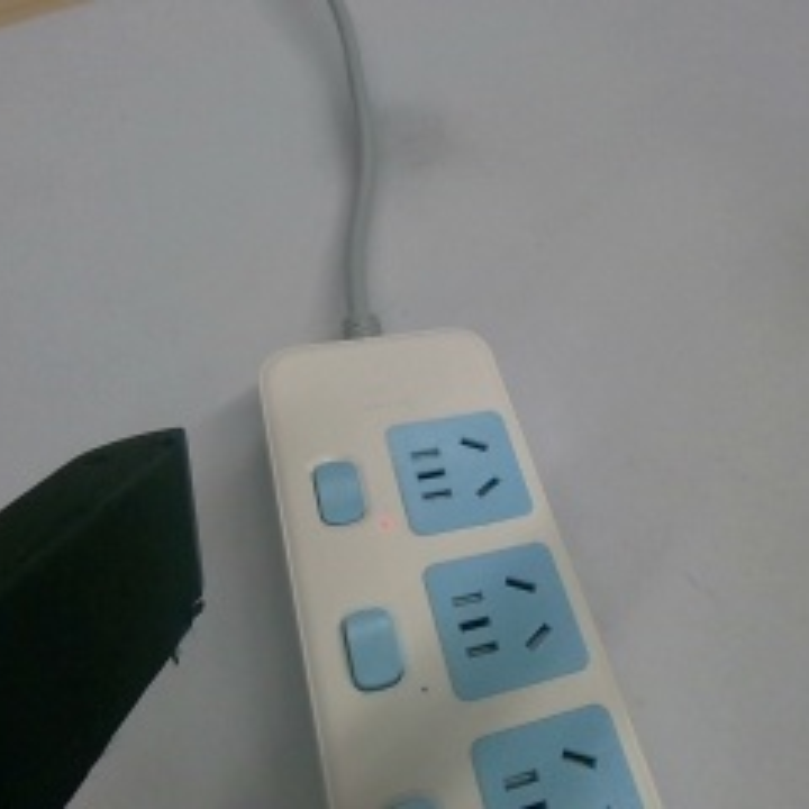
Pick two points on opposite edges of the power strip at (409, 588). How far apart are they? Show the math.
Actual size ≈ 6.9 cm
Edges: (298, 607), (568, 562)
Size in the image = √((568 - 298)² + (607 - 562)²) = 274 px
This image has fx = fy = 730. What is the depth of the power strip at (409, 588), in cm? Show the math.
Distance = focal length × actual size / size in the image = 730 × 6.9 / 274 = 18.4 cm
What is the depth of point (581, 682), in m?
0.176
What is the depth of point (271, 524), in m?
0.214
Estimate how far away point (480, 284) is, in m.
0.281
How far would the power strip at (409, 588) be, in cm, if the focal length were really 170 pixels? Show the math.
Distance = focal length × actual size / size in the image = 170 × 6.9 / 274 = 4.3 cm
